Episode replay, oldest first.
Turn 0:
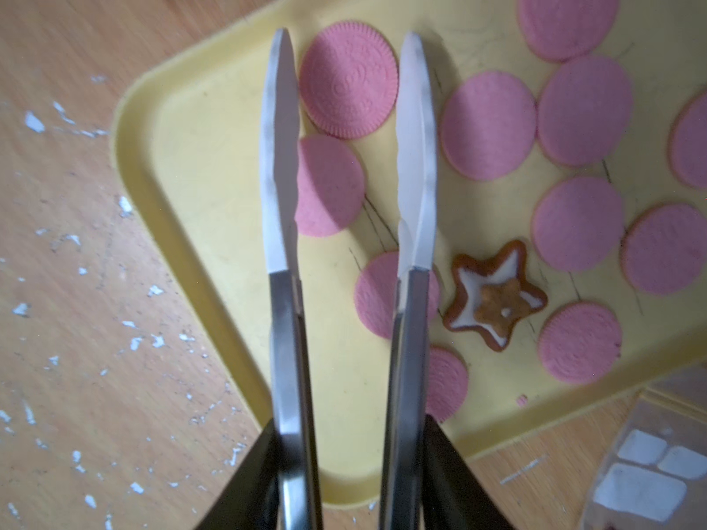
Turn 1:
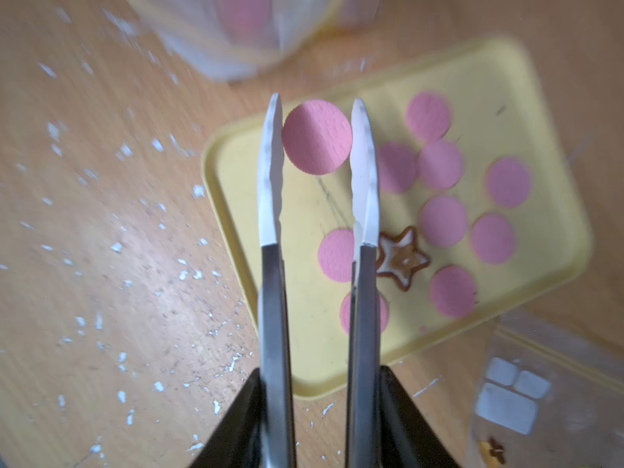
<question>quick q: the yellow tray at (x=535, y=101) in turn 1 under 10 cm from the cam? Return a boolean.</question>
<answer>False</answer>
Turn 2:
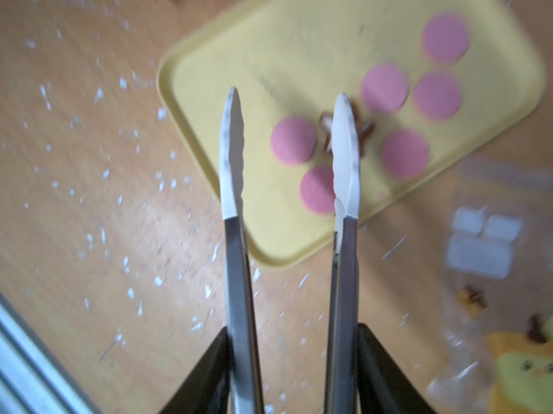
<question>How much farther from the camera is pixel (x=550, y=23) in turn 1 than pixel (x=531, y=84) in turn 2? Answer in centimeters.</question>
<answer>5.7 cm</answer>
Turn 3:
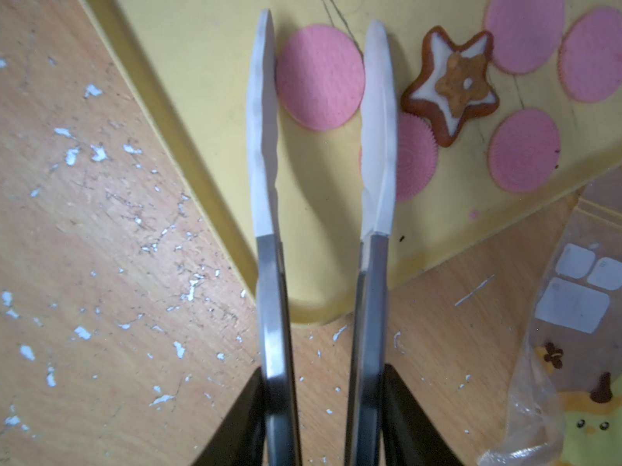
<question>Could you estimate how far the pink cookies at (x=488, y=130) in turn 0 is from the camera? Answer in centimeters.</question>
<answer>13.6 cm</answer>
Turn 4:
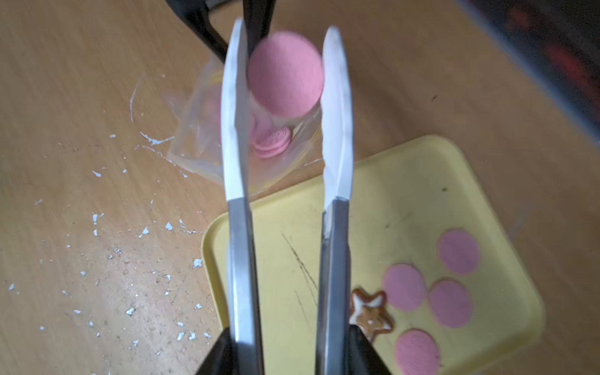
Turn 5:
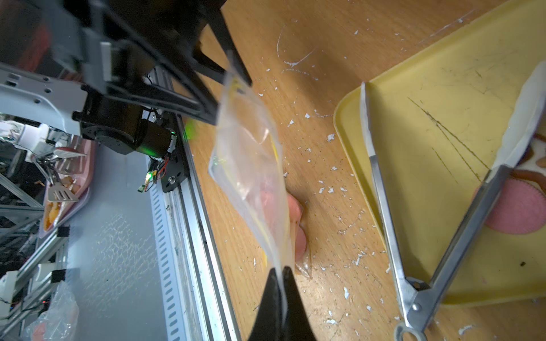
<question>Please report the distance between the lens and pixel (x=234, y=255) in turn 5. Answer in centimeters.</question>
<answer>27.7 cm</answer>
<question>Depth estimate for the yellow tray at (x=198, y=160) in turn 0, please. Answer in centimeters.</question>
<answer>13.3 cm</answer>
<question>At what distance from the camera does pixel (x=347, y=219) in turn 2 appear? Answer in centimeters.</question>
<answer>8.9 cm</answer>
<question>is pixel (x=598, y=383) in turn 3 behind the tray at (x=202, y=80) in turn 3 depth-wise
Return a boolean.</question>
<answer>True</answer>
